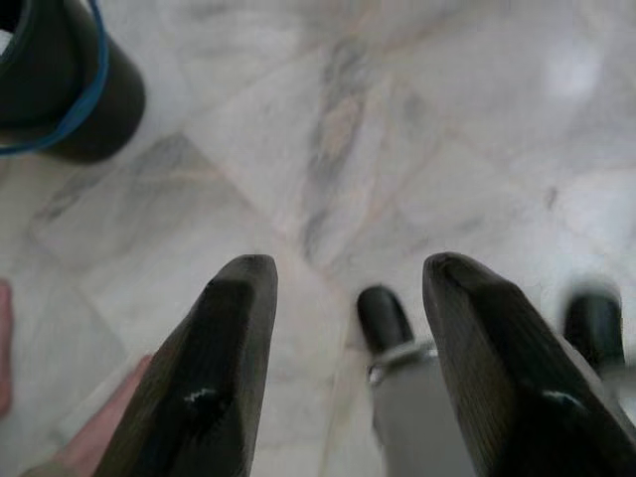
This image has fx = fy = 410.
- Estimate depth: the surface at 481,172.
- It's 0.640 meters away.
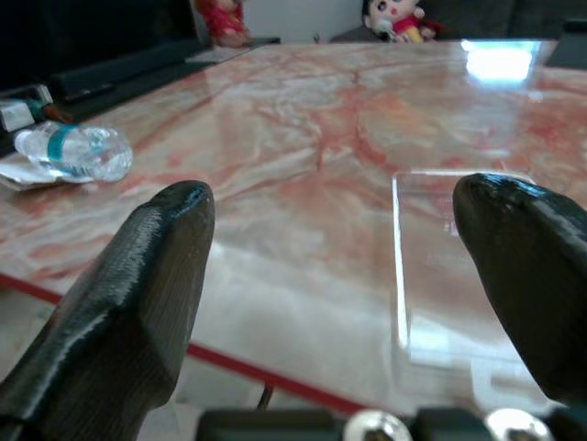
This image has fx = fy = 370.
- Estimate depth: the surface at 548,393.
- It's 0.070 meters away.
